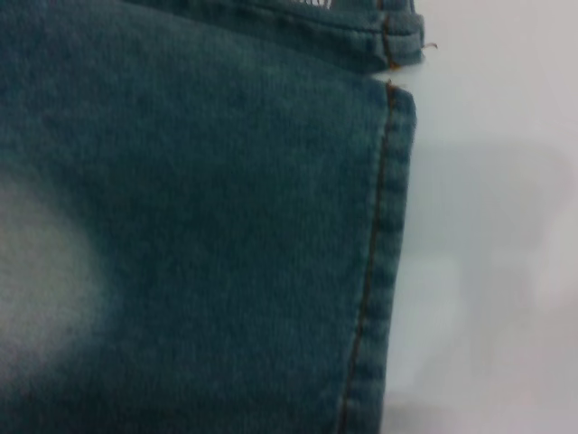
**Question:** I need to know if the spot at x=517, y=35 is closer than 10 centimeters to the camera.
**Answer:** no

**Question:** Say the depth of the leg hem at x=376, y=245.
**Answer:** 24.3 centimeters

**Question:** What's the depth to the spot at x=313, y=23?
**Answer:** 25.4 centimeters

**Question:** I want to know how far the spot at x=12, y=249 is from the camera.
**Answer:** 23.1 centimeters

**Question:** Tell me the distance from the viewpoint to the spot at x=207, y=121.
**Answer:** 25.1 centimeters

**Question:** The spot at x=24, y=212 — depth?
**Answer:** 23.6 centimeters

